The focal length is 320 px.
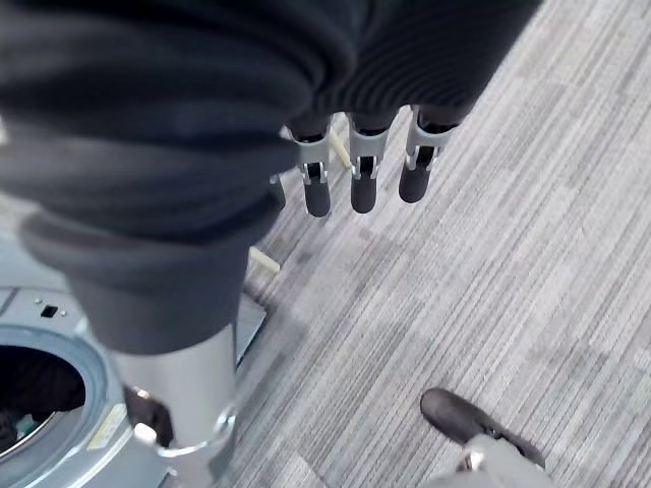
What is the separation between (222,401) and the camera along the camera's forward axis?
7.4 centimetres

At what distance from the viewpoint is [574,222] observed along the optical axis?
0.551 m

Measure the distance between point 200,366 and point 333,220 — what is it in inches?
27.96

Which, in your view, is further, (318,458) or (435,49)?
(318,458)

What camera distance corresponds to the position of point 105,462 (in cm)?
51.0

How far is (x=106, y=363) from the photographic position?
45.2cm

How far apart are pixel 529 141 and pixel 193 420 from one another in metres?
0.768

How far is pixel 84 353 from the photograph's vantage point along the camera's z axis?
42.9cm

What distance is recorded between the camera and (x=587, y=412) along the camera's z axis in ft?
1.514

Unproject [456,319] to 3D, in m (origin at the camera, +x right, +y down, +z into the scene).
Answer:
(0.259, 0.107, 0.573)

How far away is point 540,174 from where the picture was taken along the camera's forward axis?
600 millimetres

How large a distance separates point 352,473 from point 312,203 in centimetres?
55.3

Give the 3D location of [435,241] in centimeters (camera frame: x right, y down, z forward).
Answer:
(24.9, -3.7, 63.8)

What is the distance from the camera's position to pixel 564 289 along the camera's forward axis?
524mm

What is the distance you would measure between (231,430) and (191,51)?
8.0 centimetres

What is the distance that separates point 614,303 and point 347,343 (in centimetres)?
43.2

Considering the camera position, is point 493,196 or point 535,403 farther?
point 493,196

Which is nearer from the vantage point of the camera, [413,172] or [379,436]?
[413,172]

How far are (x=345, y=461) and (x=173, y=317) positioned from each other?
62.0 centimetres

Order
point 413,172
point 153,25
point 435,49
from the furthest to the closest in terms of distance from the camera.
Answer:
point 413,172
point 435,49
point 153,25

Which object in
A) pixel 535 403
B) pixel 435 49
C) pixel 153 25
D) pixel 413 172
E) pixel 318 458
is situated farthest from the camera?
pixel 318 458

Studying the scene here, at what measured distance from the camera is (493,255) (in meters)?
0.584

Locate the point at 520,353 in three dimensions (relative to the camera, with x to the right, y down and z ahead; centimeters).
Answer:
(33.8, 15.0, 51.9)
